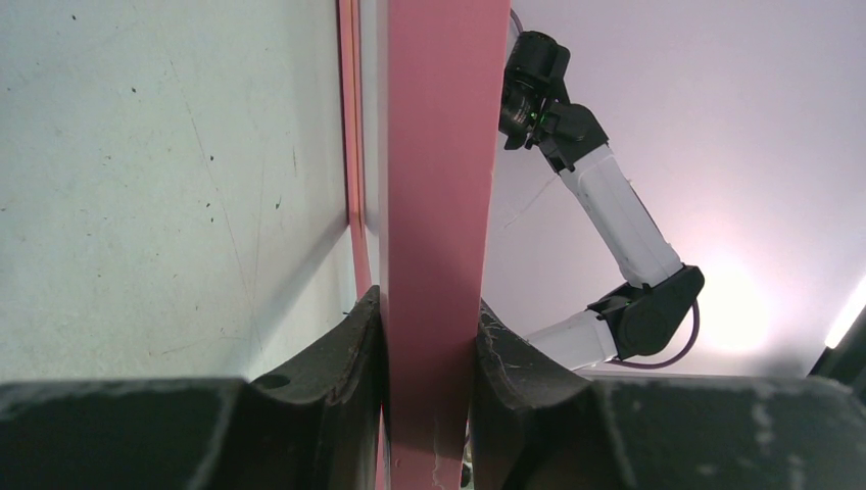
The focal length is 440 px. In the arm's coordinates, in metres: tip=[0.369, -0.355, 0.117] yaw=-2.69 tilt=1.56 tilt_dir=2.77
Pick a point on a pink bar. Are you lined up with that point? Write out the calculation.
Pink bar: at (446, 33)
Going straight down, the gripper lands at: (119, 294)
Error right in the picture ~ 0.063 m
Error up in the picture ~ 0.070 m
Picture right, in the arm's axes = (cos(yaw), sin(yaw)) = (cos(-2.69), sin(-2.69)) = (-0.900, -0.436)
Picture up, in the arm's axes = (-sin(yaw), cos(yaw)) = (0.436, -0.900)
Move = error right * picture right + error up * picture up = 0.063 * (-0.900, -0.436) + 0.070 * (0.436, -0.900) = (-0.026, -0.090) m
Target = tip + move = (0.369, -0.355) + (-0.026, -0.090) = (0.343, -0.445) m
Length of the move = sqrt((-0.026)**2 + (-0.090)**2) = 0.094 m
Lined up (within 0.02 m)? 0.094 >= 0.02, so no
